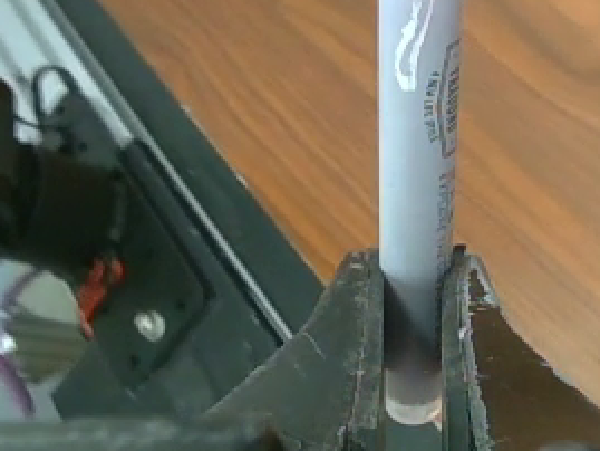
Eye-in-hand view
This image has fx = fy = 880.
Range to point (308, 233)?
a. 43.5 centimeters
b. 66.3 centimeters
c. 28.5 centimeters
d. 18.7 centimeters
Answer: a
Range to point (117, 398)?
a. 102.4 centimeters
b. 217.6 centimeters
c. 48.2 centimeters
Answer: c
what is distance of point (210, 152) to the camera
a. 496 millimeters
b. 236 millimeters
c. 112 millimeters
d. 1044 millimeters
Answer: a
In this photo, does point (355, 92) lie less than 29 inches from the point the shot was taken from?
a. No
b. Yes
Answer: b
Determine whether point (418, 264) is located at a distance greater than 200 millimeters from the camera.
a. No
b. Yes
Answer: a
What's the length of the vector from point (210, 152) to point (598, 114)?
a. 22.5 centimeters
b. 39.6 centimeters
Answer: a
